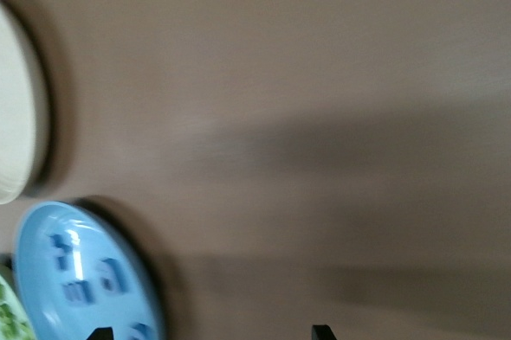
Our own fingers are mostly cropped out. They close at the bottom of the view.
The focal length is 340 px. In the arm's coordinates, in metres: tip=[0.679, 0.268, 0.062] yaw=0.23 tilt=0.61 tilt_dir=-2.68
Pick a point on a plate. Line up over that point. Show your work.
Plate: pixel (2, 93)
Going straight down, the gripper lands at: (272, 282)
Gap right in the picture: about -0.288 m
Gap up in the picture: about 0.130 m
Picture right, in the arm's axes = (cos(yaw), sin(yaw)) = (cos(0.23), sin(0.23)) = (0.974, 0.228)
Picture up, in the arm's axes = (-sin(yaw), cos(yaw)) = (-0.228, 0.974)
Move = gap right * picture right + gap up * picture up = -0.288 * (0.974, 0.228) + 0.130 * (-0.228, 0.974) = (-0.310, 0.061) m
Target = tip + move = (0.679, 0.268) + (-0.310, 0.061) = (0.369, 0.329) m
Distance to move = sqrt((-0.310)^2 + 0.061^2) = 0.316 m
Lined up to begin with (within 0.02 m)? 0.316 >= 0.02, so no
